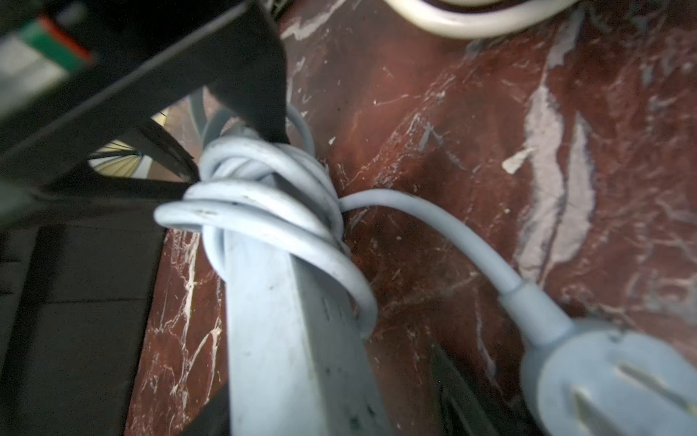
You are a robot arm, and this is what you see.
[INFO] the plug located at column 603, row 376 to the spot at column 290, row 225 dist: 84 millimetres
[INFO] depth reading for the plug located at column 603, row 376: 57 millimetres
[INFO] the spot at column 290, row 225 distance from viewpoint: 69 millimetres
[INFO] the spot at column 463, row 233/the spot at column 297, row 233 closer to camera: the spot at column 297, row 233
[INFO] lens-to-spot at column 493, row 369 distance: 87 millimetres
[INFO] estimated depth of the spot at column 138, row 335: 300 millimetres
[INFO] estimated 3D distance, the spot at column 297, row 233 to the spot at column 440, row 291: 68 millimetres
